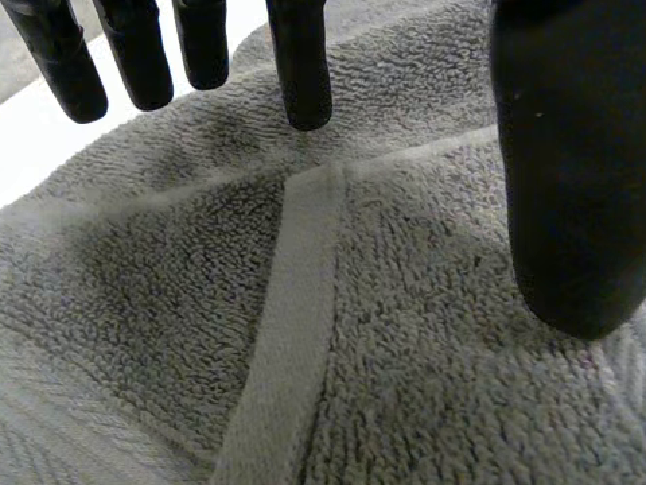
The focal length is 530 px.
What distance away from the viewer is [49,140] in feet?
1.283

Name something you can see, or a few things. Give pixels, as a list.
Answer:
- cloth (271, 353)

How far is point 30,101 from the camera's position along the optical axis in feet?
1.543

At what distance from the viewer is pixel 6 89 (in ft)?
1.621

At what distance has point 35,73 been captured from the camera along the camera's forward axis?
0.506 meters
